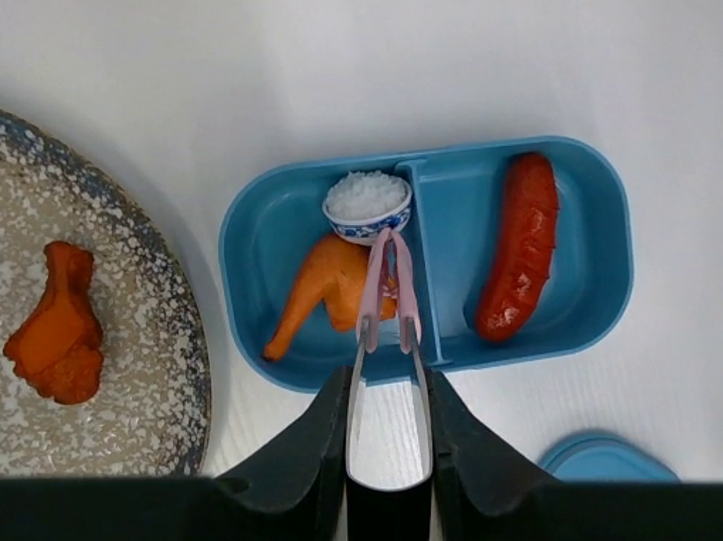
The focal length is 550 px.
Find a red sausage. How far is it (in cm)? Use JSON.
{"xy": [520, 269], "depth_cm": 26.8}
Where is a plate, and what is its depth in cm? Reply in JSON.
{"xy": [23, 191], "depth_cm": 25.5}
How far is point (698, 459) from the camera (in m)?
0.323
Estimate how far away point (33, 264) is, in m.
0.259
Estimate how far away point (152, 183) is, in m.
0.270
